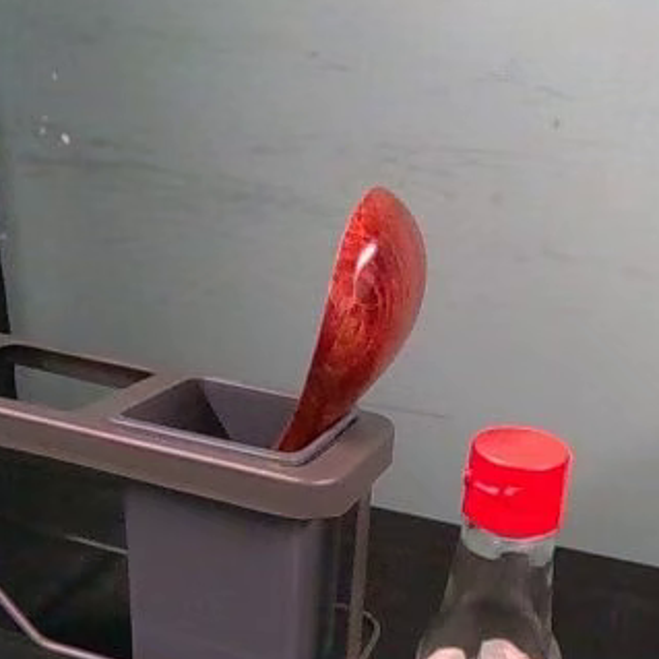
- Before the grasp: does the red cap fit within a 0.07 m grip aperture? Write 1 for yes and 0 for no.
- 1
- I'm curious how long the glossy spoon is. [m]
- approximately 0.067 m
